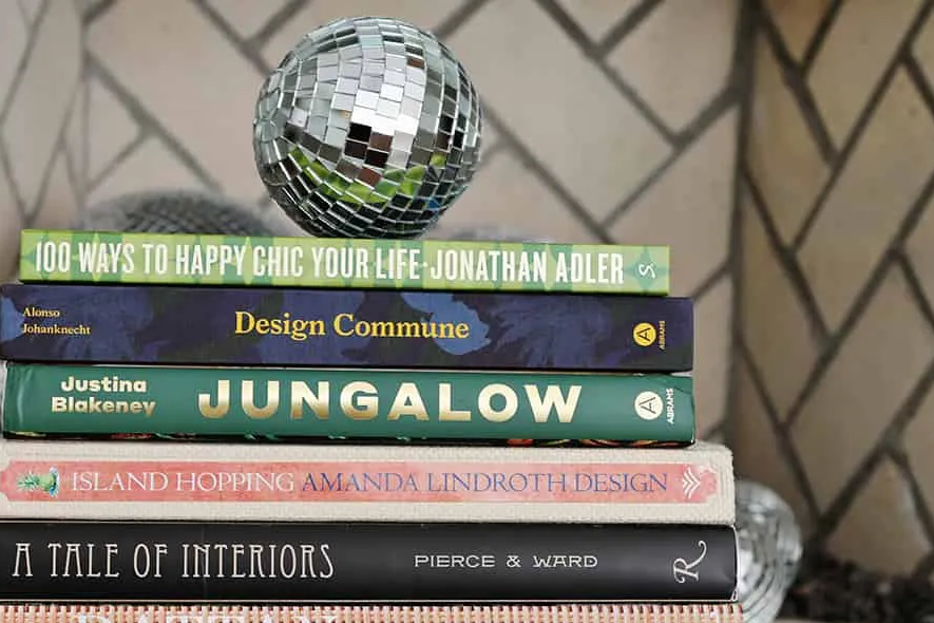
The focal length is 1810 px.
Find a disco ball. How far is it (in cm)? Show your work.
Pixel: (366, 129)
Endpoints: (261, 175), (471, 87)
Apparent size = sqrt((471 - 261)^2 + (175 - 87)^2) = 228 px
True size ≈ 9.4 cm
Distance = focal length * true size / apparent size = 1810 * 9.4 / 228 = 74.6 cm
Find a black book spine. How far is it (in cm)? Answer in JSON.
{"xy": [354, 563], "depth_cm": 66.1}
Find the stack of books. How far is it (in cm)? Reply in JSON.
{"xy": [353, 579], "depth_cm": 66.2}
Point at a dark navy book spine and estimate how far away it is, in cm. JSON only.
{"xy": [343, 329], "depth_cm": 67.1}
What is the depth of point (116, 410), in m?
0.66
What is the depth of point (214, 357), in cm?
66.9
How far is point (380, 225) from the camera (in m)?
0.76
